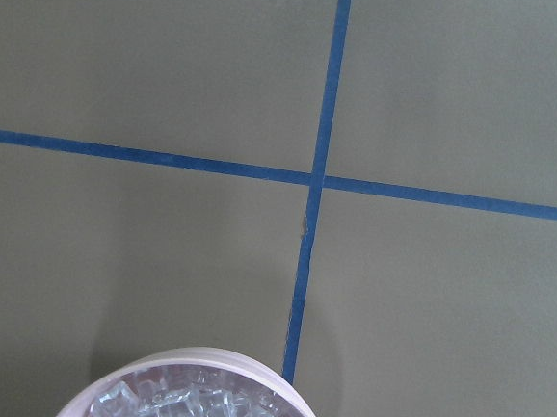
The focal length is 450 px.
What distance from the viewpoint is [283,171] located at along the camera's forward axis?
357 millimetres

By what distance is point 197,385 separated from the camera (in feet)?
1.031

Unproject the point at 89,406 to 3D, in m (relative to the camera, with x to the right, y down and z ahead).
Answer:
(-0.131, 0.138, 0.308)

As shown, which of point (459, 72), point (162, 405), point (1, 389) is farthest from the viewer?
point (1, 389)

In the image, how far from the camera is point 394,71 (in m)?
0.350

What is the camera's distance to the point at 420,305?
36.2 centimetres

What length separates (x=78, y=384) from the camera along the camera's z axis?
1.215 ft

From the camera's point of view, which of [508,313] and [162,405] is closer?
[162,405]

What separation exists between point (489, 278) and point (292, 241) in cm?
16.1

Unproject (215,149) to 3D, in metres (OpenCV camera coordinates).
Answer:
(-0.051, -0.047, 0.357)

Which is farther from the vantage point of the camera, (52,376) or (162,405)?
(52,376)

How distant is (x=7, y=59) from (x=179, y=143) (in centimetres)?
15.4

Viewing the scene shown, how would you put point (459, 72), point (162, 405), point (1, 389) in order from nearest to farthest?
point (162, 405), point (459, 72), point (1, 389)

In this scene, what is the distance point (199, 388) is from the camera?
1.028 ft

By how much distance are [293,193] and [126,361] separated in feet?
0.643

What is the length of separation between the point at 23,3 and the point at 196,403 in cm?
33.5

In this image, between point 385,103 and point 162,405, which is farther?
point 385,103

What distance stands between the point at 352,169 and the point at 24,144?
0.265 metres

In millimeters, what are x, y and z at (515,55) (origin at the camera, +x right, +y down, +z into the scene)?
(185, -120, 347)

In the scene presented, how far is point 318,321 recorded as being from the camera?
0.364 meters

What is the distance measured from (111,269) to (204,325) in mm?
89

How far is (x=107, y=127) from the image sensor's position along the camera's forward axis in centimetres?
35.7

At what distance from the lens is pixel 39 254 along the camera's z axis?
1.195 ft
